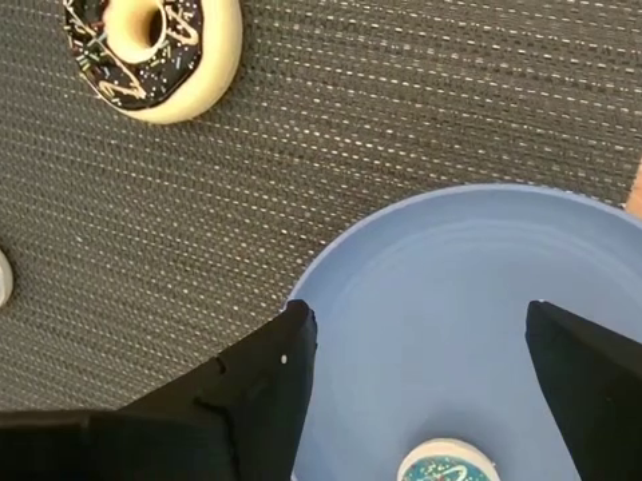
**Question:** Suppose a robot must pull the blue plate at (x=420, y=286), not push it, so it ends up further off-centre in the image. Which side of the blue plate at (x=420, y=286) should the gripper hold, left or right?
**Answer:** right

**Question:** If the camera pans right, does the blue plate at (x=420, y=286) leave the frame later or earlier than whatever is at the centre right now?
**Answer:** later

